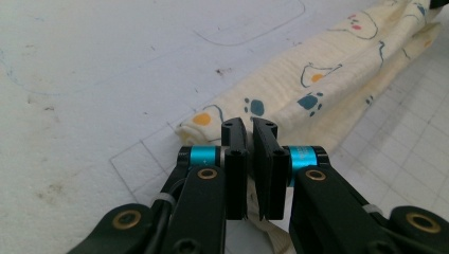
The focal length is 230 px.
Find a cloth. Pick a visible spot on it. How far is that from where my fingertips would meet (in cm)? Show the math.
Where the fingertips would meet: pixel (244, 142), depth ~ 11.4 cm
Cloth: pixel (312, 91), depth ~ 13.4 cm
Ahead = object depth - fingertip depth = 13.4 - 11.4 = 2.0 cm
Right of the fingertips ~ 4.2 cm
Down from the fingertips ~ -2.8 cm
Distance = sqrt(ahead**2 + right**2 + down**2) = sqrt(2.0**2 + 4.2**2 + (-2.8)**2) = 5.4 cm
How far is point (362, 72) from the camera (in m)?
0.158
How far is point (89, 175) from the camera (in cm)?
12.1
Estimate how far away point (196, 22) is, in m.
0.213
